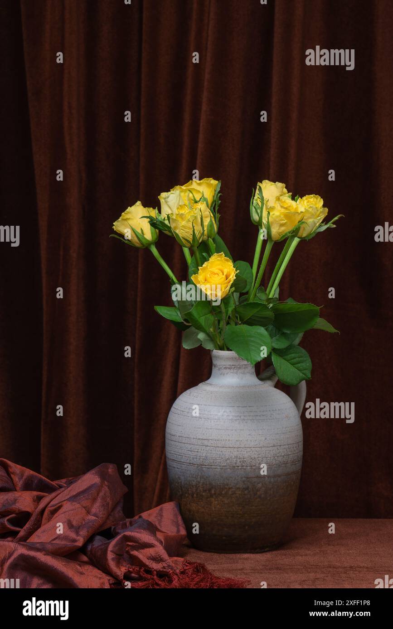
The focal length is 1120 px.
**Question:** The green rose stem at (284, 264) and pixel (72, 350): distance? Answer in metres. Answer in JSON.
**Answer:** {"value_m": 0.4}

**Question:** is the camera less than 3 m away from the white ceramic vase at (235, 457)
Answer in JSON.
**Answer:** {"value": true}

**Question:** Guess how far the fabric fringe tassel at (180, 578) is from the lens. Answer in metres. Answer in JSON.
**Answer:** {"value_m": 1.3}

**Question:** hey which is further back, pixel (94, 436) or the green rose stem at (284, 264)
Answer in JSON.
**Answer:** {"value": "pixel (94, 436)"}

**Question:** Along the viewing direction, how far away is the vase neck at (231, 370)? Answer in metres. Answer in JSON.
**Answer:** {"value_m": 1.4}

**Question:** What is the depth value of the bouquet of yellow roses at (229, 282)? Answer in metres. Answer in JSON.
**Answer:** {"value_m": 1.3}

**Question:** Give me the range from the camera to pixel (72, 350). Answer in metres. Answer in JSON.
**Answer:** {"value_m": 1.7}

